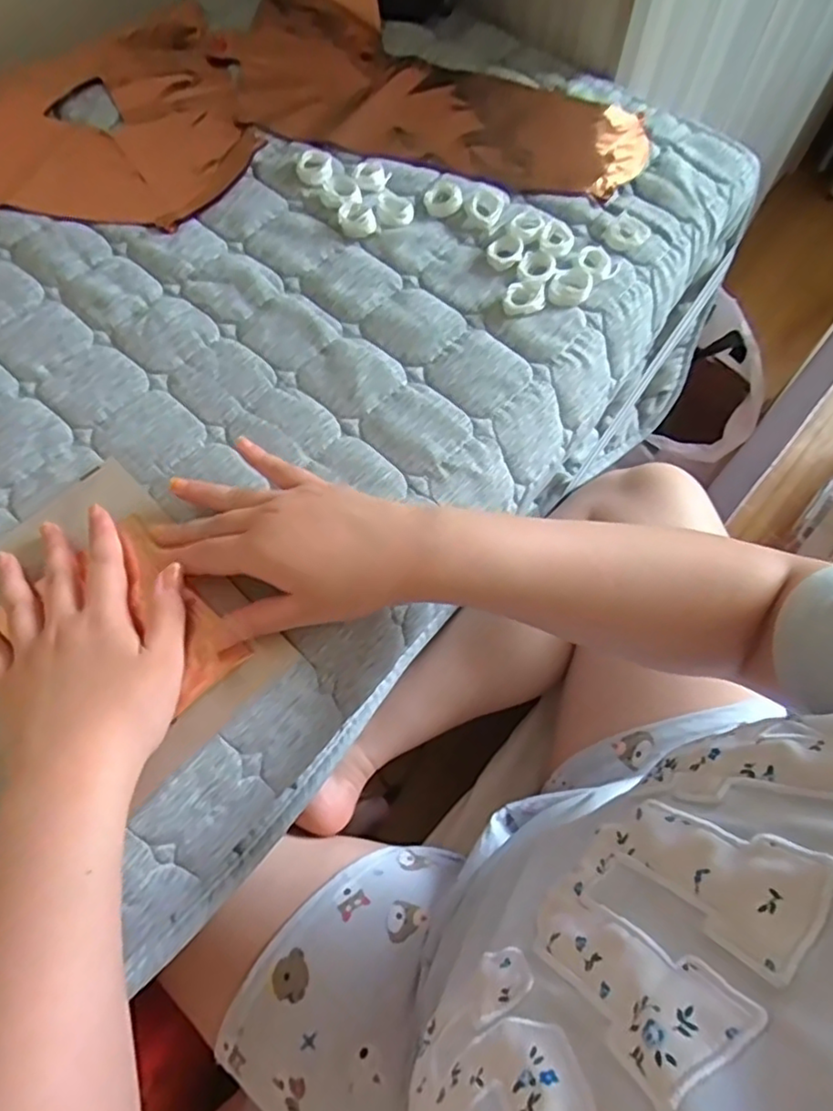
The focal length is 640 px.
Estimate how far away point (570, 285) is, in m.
0.481
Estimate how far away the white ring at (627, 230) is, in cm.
50.7
